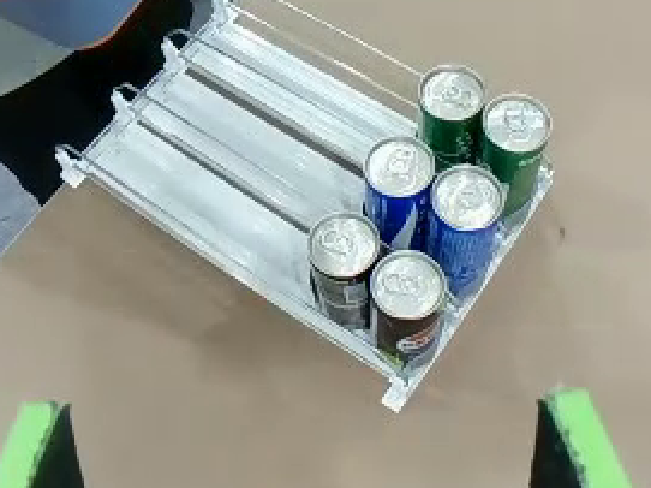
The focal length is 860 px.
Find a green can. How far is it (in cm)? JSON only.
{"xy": [515, 123], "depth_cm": 62.7}
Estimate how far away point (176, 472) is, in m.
0.647
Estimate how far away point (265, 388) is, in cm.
67.9
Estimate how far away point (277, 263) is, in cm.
73.2
